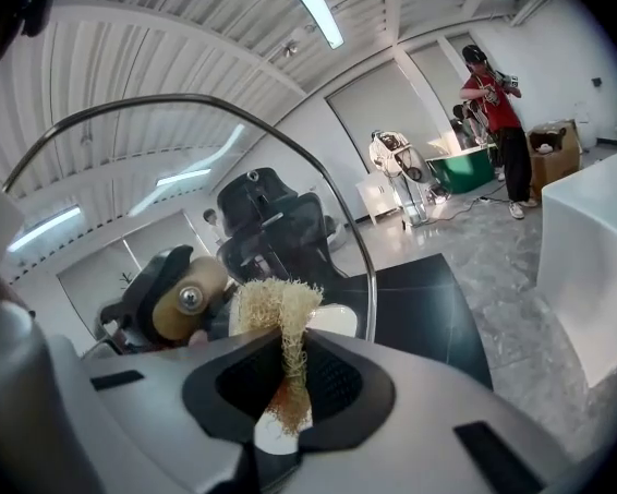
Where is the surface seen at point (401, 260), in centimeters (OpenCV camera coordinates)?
(94.2, 13.2, 155.1)

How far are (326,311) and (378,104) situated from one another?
11.432 feet

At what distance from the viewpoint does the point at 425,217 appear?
190.4 centimetres

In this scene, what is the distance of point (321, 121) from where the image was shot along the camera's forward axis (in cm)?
268.1

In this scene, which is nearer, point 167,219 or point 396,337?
point 396,337

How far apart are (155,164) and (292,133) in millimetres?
2550

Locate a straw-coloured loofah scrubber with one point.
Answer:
[278,305]

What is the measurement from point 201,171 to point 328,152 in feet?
8.290

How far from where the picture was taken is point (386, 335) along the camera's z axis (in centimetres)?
22.8

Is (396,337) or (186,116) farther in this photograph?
(186,116)

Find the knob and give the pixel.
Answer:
(192, 301)

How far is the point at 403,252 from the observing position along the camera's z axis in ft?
5.386

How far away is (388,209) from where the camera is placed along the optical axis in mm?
2556

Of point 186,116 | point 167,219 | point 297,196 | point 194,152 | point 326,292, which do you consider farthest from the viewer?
point 167,219

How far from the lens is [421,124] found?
2.158 m

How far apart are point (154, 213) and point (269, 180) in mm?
4049

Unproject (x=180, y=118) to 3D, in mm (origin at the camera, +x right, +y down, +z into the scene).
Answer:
(-1690, -1743, 1490)

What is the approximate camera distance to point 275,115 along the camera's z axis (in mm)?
2744

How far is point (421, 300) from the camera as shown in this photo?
0.246 meters
